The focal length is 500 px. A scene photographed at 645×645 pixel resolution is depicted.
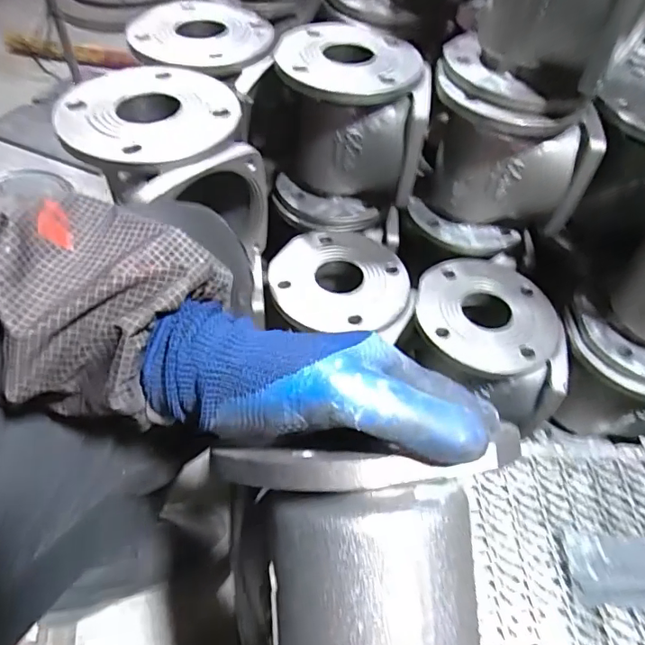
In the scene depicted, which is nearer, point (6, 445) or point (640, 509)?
point (6, 445)

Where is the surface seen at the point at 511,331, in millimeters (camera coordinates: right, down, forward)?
(226, 11, 600)

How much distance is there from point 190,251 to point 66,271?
0.059 m

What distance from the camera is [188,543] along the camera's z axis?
591 millimetres

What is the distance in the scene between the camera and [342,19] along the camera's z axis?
2.073ft

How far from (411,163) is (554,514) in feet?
1.375

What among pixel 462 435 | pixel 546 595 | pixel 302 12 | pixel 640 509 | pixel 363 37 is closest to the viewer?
pixel 462 435

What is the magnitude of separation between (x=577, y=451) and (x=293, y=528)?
0.368m

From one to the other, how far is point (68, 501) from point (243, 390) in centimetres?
15.9

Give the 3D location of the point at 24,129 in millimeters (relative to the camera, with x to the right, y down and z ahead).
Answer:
(-667, -433, 1125)

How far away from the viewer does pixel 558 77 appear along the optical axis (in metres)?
0.519

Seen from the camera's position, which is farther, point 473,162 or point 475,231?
point 475,231

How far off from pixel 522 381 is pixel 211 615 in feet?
1.498

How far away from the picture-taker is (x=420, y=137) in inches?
23.05

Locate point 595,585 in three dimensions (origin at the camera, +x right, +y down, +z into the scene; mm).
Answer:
(231, 222, 424)

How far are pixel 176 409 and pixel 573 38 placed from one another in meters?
0.503

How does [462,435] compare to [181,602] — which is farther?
[181,602]

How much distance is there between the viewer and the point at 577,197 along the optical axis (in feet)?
1.955

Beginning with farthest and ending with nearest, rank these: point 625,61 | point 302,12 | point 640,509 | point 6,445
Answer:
point 302,12, point 625,61, point 640,509, point 6,445

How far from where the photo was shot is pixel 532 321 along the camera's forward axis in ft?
2.028

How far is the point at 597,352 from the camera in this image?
587 millimetres

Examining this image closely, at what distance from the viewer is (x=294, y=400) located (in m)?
0.207

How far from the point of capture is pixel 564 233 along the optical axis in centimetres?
66.6
